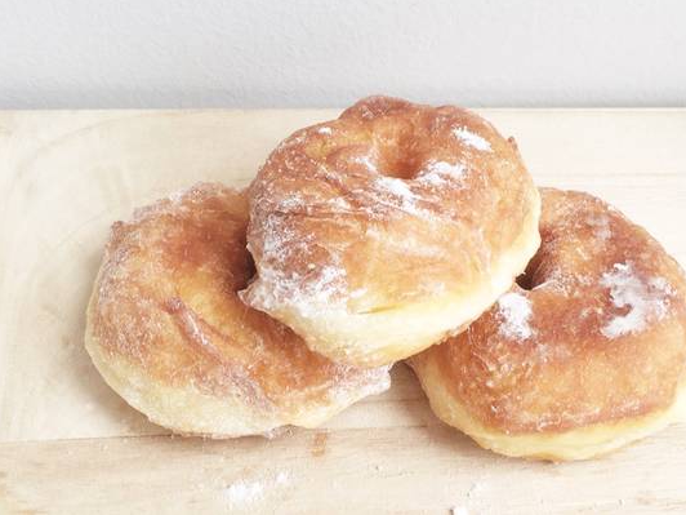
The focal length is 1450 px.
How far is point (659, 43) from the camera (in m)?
0.554
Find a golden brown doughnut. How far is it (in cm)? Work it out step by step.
Pixel: (575, 343)
Edge pixels: (459, 429), (678, 266)
Size in the image = sqrt((678 - 459)**2 + (429 - 266)**2) = 273 px
Real size ~ 7.8 cm
Depth = focal length * real size / size in the image = 1450 * 7.8 / 273 = 41.4 cm
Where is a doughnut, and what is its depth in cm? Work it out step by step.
Pixel: (205, 327)
Edge pixels: (112, 234), (316, 425)
Size in the image = sqrt((316 - 112)**2 + (425 - 234)**2) = 279 px
Real size ~ 8.0 cm
Depth = focal length * real size / size in the image = 1450 * 8.0 / 279 = 41.6 cm
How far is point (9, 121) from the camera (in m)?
0.528
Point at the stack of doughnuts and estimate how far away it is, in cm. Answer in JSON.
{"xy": [400, 293], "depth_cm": 39.3}
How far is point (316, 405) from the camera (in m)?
0.413
